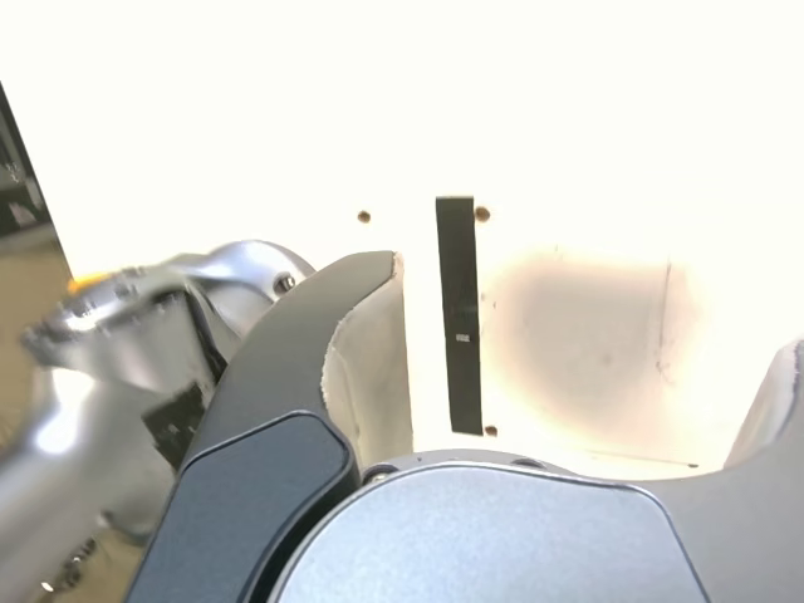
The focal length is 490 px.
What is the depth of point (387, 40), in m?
0.230
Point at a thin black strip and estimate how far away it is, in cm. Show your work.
Location: (459, 314)
Edges: (443, 317), (477, 315)
Span in the image = sqrt((477 - 443)**2 + (317 - 315)**2) = 34 px
Actual span ~ 1.9 cm
Depth = focal length * actual span / span in the image = 490 * 1.9 / 34 = 27.4 cm
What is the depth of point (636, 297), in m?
0.243
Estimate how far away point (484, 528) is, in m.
0.054
